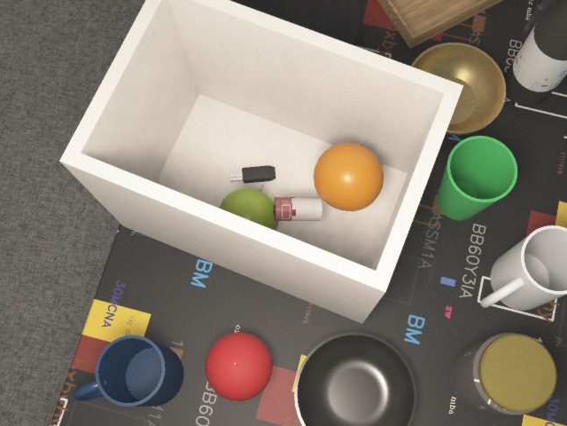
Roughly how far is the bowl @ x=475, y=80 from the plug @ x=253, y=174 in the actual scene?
298 mm.
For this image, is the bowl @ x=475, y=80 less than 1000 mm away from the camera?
Yep.
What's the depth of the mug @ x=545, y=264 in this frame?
772 mm.
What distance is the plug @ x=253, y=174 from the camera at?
802 mm.
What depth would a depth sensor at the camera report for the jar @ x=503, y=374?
622 mm.
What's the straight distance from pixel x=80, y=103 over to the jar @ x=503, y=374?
1508 mm.
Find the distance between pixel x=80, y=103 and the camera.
1854 mm.
